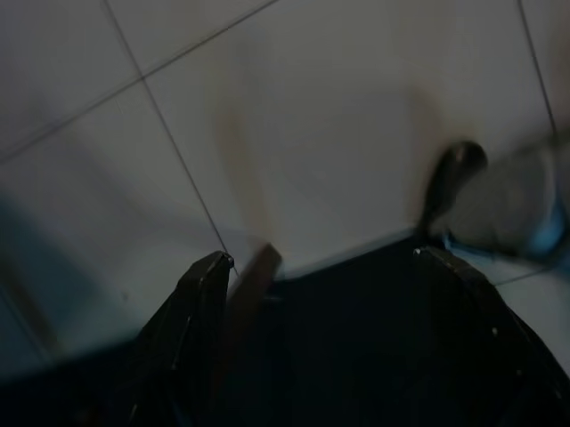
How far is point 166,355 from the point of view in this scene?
6.7 centimetres

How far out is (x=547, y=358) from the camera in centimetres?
6.8

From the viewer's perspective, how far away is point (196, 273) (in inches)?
3.60

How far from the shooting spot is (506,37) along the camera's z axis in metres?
0.543

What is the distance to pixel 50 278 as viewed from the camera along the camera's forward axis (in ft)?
2.889

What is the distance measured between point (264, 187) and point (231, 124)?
12.9cm

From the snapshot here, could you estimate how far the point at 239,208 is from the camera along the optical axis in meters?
0.689

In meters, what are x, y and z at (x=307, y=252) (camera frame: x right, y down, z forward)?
(0.036, 0.075, 0.679)

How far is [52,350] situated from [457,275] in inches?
42.63

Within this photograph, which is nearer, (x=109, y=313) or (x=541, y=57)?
(x=541, y=57)

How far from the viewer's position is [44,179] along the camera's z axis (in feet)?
2.793

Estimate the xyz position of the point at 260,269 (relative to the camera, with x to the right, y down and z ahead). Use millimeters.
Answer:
(-48, 102, 635)

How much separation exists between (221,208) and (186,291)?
62.3cm

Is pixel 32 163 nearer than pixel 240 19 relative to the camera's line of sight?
No

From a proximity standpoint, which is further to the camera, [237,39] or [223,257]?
[237,39]

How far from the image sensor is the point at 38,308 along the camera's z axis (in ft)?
2.940

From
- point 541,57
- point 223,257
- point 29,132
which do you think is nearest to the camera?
point 223,257

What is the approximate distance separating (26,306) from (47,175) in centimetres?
33.9

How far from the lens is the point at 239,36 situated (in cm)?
61.6

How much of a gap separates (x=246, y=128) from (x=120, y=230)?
0.392 m

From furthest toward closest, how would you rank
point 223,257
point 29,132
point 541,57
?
point 29,132 → point 541,57 → point 223,257

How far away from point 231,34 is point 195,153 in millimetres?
218

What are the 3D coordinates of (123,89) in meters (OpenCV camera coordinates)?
(-0.320, -0.238, 0.701)
